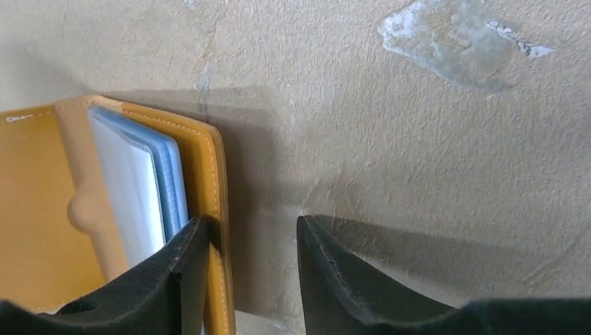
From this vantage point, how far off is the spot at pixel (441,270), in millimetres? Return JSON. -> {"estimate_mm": 134}
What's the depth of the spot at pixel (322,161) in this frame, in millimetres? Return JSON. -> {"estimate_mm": 138}
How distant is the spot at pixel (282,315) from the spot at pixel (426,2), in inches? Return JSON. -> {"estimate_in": 5.1}
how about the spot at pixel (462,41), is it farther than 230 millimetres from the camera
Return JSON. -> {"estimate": false}
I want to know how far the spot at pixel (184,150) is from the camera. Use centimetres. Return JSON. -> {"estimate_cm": 14.2}
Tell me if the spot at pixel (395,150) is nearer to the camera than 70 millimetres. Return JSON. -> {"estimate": false}
